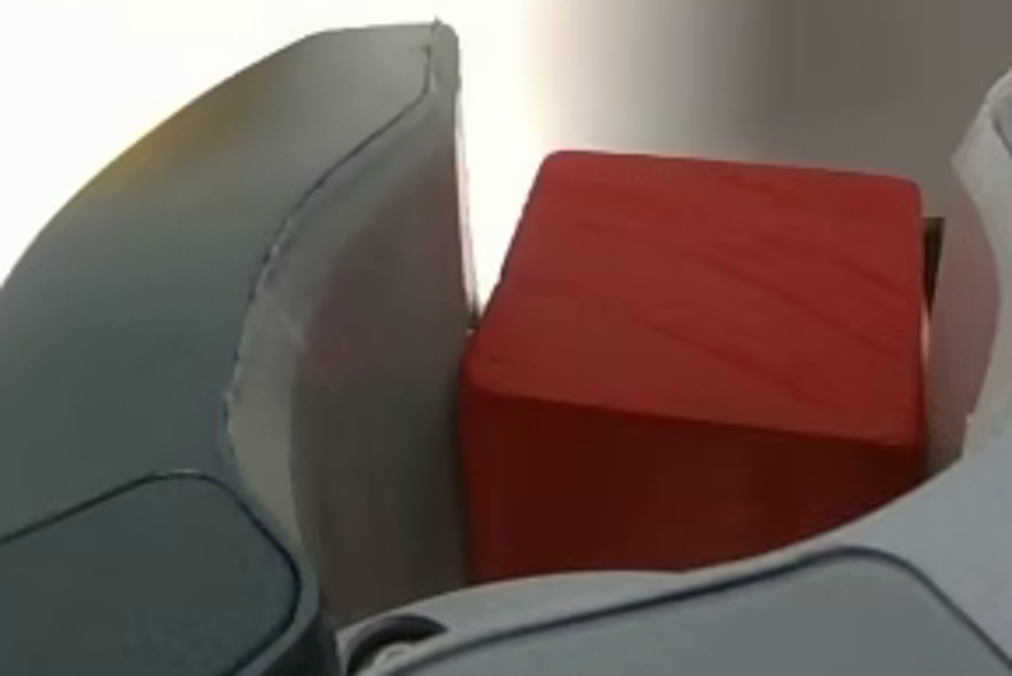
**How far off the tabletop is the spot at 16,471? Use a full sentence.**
Measured up from the tabletop, the spot at 16,471 is at 149 millimetres.

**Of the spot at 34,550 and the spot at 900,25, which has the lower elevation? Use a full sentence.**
The one that's lower is the spot at 900,25.

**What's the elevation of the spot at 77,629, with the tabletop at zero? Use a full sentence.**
Relative to the tabletop, the height of the spot at 77,629 is 158 millimetres.

